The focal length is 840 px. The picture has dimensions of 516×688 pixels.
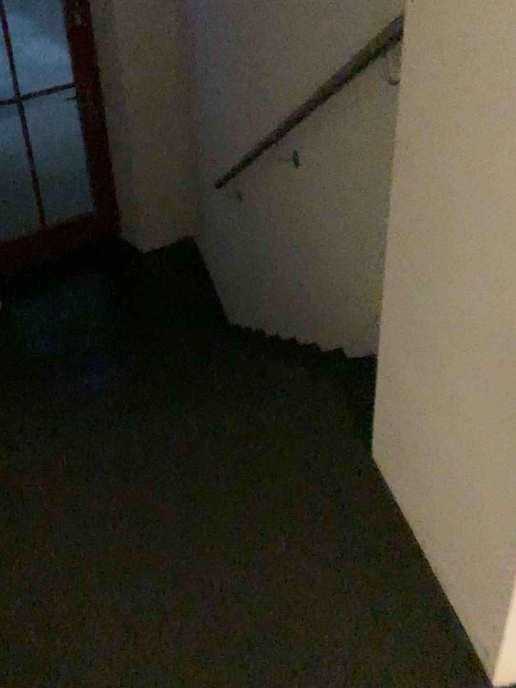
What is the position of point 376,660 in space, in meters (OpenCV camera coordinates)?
(0.21, 0.56, 1.52)

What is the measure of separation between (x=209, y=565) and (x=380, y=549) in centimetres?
34

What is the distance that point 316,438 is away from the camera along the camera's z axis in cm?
198

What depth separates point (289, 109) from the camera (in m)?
2.90

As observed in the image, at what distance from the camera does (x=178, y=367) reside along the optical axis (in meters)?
3.13

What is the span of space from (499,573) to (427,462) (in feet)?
0.84

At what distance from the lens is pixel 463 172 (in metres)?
1.23

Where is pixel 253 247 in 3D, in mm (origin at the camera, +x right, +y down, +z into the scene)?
(-21, -428, 3765)

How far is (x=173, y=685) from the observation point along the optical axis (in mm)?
1481

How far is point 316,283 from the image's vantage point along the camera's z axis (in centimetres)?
299

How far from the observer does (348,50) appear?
226cm

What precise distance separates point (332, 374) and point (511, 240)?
4.57 feet

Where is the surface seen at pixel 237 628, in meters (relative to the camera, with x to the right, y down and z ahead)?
(-0.04, 0.52, 1.57)

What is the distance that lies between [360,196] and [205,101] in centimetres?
203

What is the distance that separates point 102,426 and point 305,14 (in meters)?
1.40

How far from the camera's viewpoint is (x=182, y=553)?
1.71 metres

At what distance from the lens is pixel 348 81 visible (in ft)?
7.58
